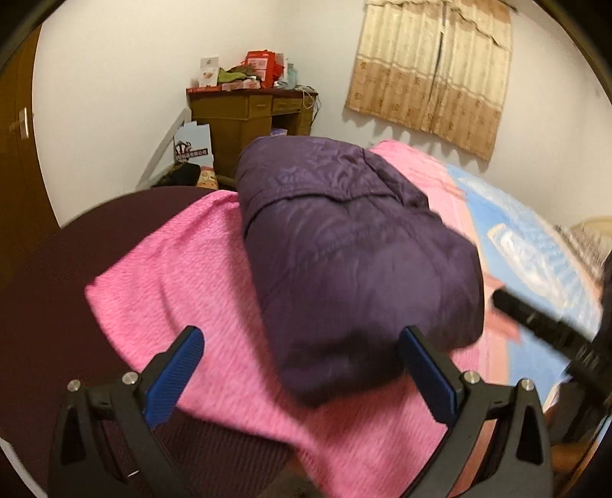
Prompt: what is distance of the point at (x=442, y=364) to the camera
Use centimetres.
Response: 7.6

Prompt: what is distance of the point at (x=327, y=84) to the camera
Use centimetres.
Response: 179.3

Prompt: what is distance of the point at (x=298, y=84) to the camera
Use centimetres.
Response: 187.1

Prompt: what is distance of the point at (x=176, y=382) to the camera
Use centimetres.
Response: 7.9

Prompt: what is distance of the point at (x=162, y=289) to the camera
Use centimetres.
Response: 22.7

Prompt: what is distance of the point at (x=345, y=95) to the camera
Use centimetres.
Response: 180.6

